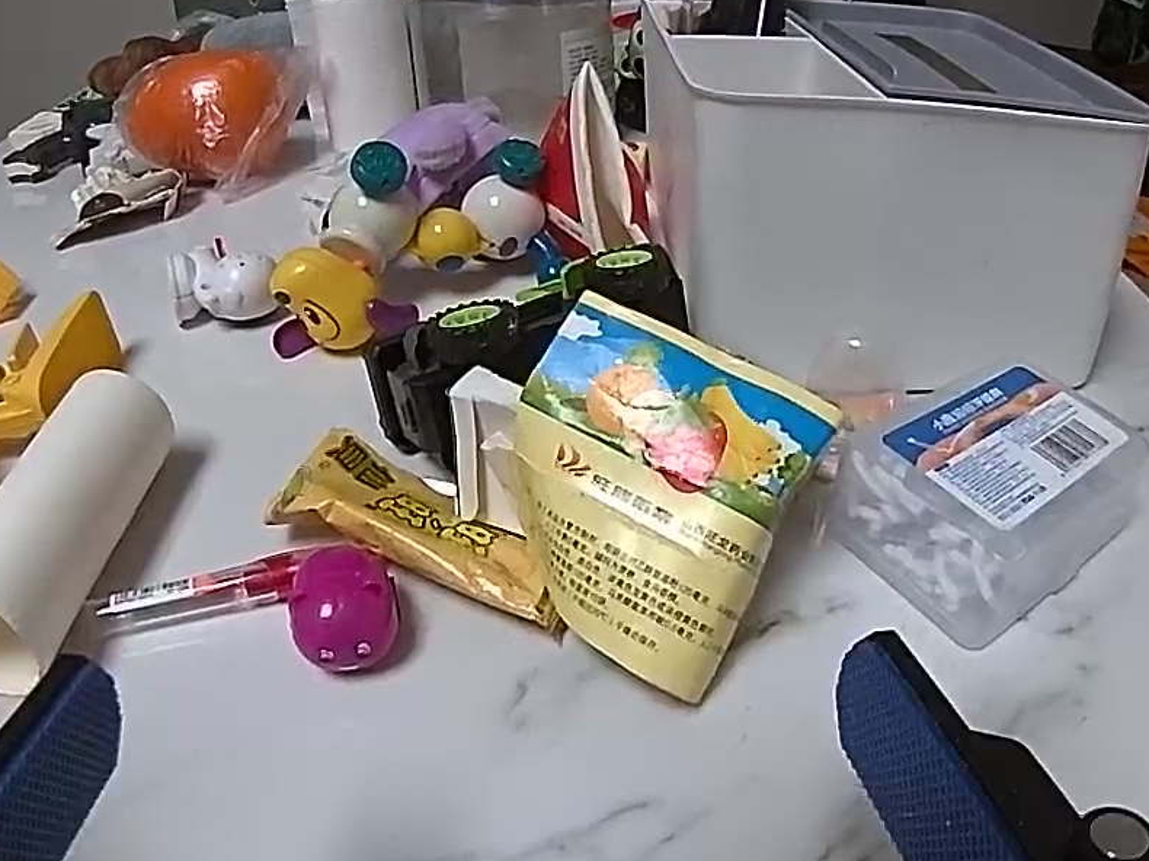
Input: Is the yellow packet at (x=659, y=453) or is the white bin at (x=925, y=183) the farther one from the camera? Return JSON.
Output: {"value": "white bin"}
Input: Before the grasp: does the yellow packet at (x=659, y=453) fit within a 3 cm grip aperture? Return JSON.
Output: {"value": false}
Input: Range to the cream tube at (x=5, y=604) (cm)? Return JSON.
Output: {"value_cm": 18.6}
